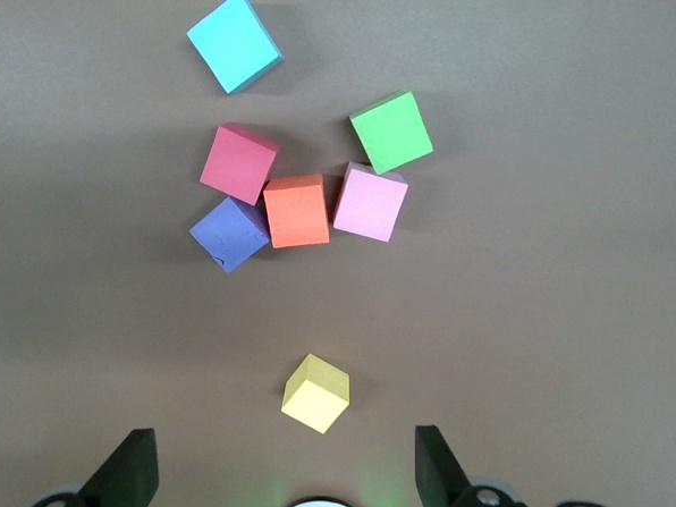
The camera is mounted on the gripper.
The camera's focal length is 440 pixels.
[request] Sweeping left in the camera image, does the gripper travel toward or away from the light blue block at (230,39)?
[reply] Toward
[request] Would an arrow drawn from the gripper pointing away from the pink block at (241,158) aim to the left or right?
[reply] Right
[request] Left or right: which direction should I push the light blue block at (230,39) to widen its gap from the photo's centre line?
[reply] Left
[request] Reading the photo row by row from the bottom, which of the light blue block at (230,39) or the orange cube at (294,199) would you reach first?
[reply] The orange cube
